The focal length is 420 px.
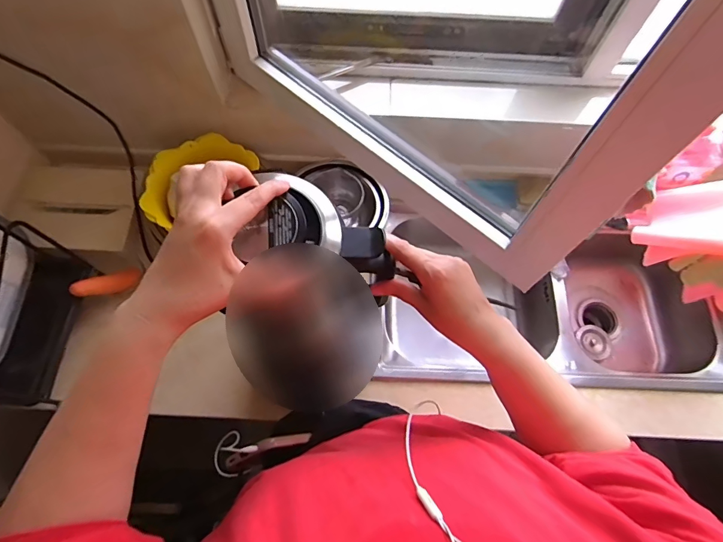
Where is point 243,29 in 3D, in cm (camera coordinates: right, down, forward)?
(-19.5, -40.2, 69.1)

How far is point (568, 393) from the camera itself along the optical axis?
44.1 cm

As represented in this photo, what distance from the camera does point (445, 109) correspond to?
0.810 meters

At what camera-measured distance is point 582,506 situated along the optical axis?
316 mm

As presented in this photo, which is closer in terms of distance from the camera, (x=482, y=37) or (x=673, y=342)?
(x=482, y=37)

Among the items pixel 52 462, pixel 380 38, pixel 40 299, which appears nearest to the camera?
pixel 52 462

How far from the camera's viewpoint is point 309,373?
808mm

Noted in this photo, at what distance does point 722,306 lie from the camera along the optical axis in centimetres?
86.2

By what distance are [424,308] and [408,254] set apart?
0.061 meters

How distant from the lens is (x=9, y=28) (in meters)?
0.652

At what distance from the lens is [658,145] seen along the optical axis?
0.364 m

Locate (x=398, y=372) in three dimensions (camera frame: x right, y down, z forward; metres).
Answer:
(0.071, 0.196, 0.804)

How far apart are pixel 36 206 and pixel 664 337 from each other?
4.759ft

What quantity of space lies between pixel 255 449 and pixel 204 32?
655 millimetres

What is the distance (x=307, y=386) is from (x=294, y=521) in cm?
51.2

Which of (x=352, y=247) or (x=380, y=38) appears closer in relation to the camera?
(x=352, y=247)

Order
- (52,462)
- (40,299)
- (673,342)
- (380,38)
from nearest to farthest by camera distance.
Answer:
1. (52,462)
2. (40,299)
3. (380,38)
4. (673,342)

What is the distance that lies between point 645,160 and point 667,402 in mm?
640

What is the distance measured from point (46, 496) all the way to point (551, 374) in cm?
45.0

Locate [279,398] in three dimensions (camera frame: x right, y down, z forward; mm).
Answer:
(-158, 247, 804)

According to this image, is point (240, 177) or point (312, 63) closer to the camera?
point (240, 177)

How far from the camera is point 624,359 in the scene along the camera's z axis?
105.3 centimetres

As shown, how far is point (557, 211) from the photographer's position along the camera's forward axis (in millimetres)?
515
